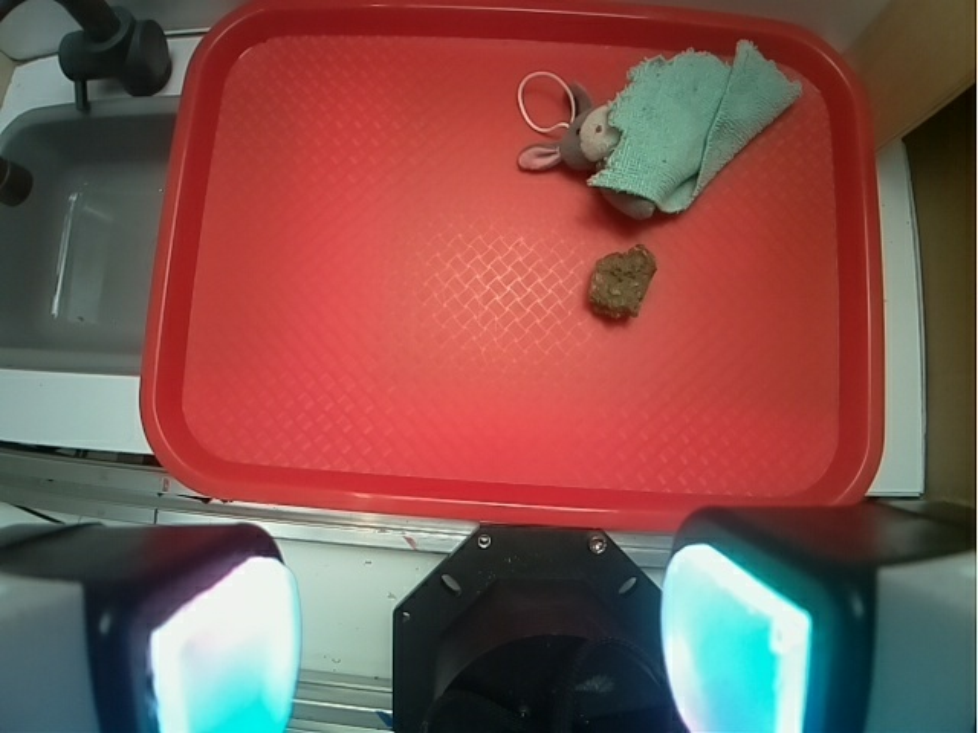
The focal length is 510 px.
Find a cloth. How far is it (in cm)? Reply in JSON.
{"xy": [688, 122], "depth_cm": 26.0}
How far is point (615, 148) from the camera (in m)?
0.249
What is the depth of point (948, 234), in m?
0.260
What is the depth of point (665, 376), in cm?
27.8
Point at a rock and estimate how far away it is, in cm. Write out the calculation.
Location: (622, 283)
Opposite edges: (604, 318), (634, 246)
Size in the image = sqrt((634 - 604)^2 + (318 - 246)^2) = 78 px
Physical size: about 4.1 cm
Distance from the camera = focal length * physical size / size in the image = 510 * 4.1 / 78 = 26.8 cm
